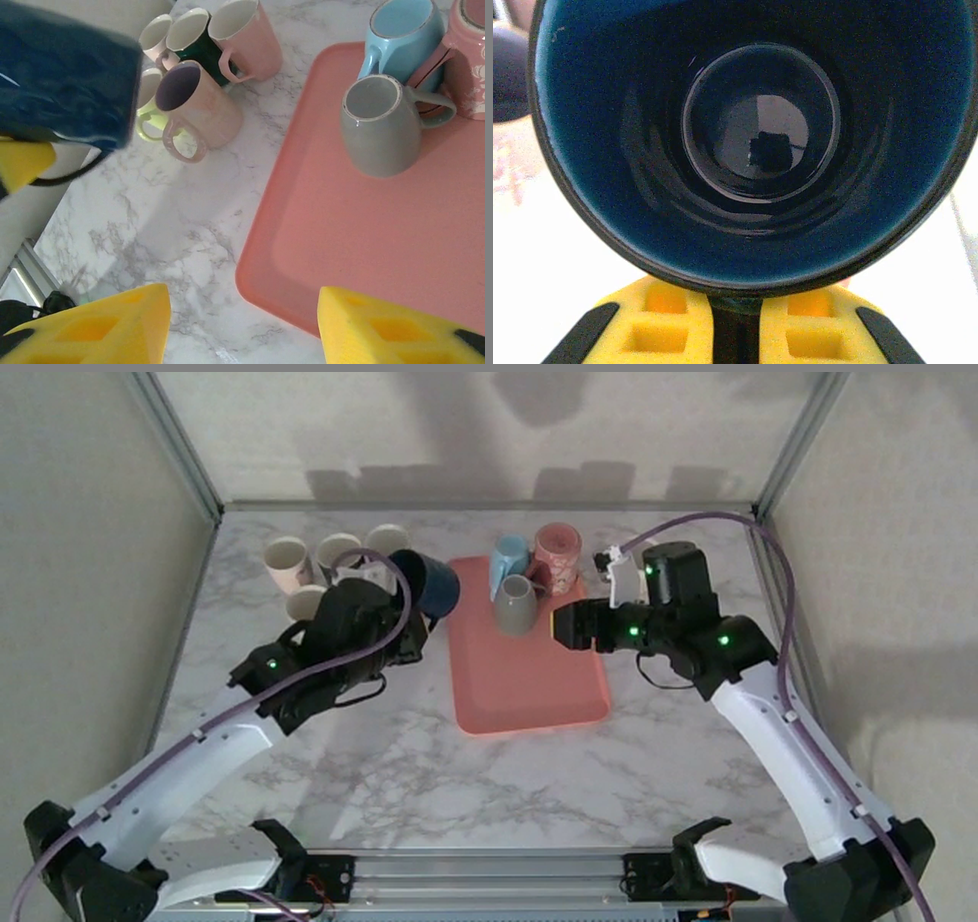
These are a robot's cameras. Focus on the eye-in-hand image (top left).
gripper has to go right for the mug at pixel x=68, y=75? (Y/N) N
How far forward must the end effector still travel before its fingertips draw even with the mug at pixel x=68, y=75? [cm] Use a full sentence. In the pointing direction, the distance still to close between the jaws and the mug at pixel x=68, y=75 is 11.6cm.
